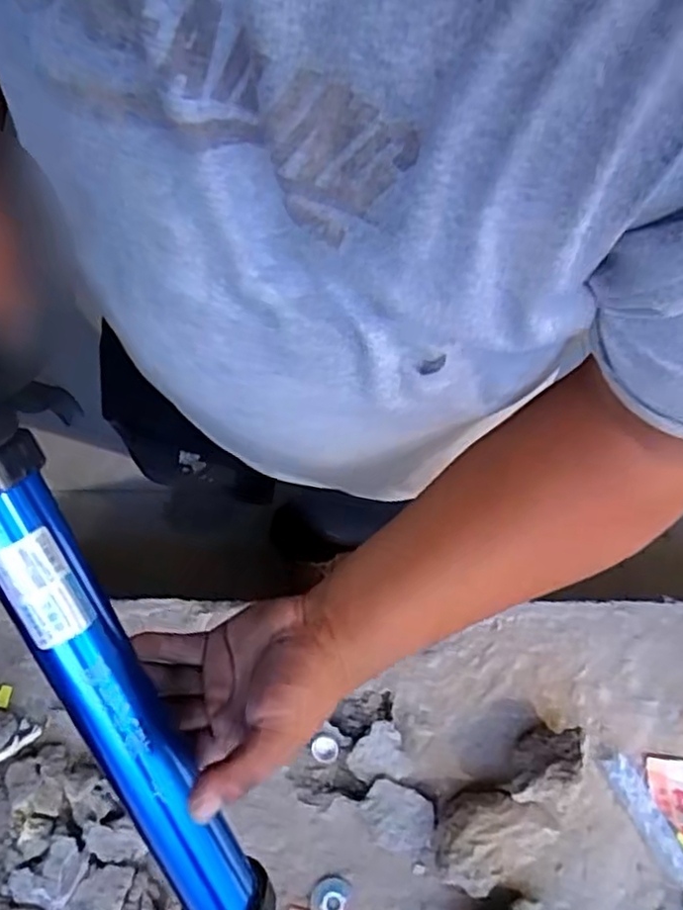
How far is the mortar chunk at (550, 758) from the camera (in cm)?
85.2
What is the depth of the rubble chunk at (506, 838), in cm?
83.3
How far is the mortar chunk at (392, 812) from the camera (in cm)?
85.3
